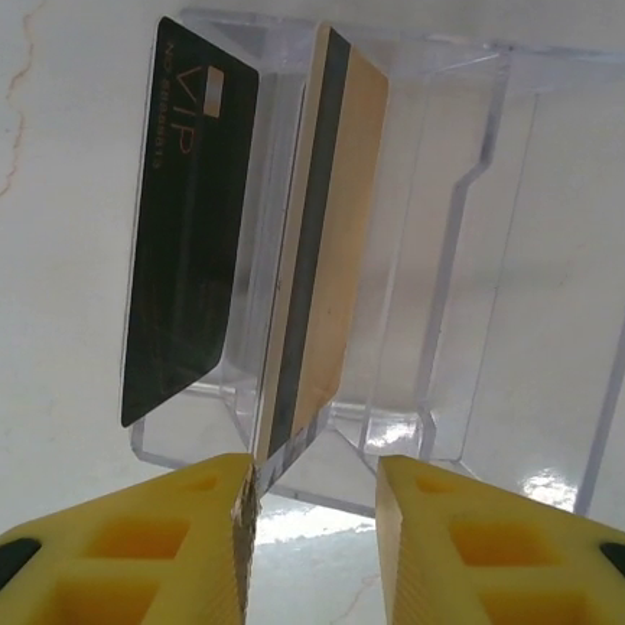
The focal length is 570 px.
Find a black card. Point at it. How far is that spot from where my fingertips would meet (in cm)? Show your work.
Where the fingertips would meet: at (317, 481), depth ≈ 9.4 cm
Black card: at (204, 90), depth ≈ 13.0 cm
Forward = object depth - fingertip depth = 13.0 - 9.4 = 3.6 cm
Right of the fingertips ≈ -2.5 cm
Down from the fingertips ≈ -7.7 cm
Total distance = √(forward² + right² + down²) = √(3.6² + (-2.5)² + (-7.7)²) = 8.9 cm
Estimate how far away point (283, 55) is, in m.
0.161
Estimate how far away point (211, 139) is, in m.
0.138
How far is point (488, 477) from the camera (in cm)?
18.4
